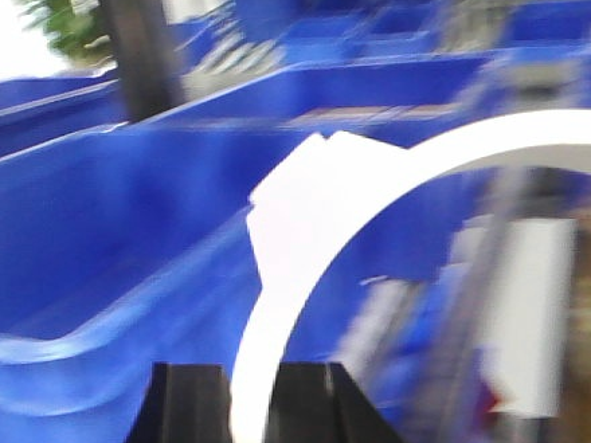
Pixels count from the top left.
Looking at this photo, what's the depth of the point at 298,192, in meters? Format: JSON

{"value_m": 0.138}

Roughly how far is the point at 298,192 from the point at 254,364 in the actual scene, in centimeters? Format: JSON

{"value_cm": 4.5}

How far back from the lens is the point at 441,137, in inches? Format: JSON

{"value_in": 4.3}

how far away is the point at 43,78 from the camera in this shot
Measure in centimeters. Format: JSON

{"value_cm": 125.4}

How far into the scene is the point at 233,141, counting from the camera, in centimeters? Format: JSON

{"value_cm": 66.0}

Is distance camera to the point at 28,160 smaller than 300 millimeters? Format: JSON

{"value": false}

